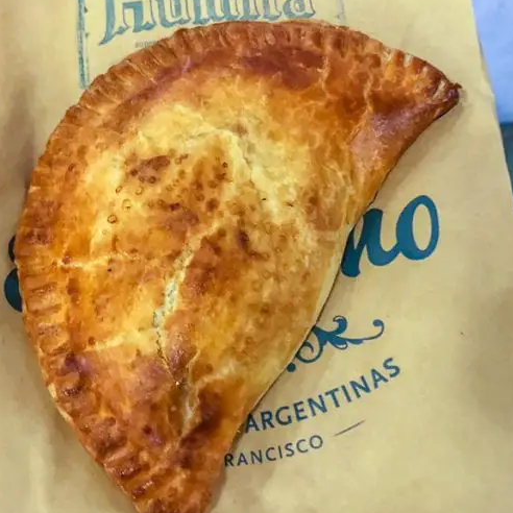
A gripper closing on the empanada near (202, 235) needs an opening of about 91 millimeters.
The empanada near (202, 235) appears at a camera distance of 334 millimeters.
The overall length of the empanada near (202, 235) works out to 140 millimeters.
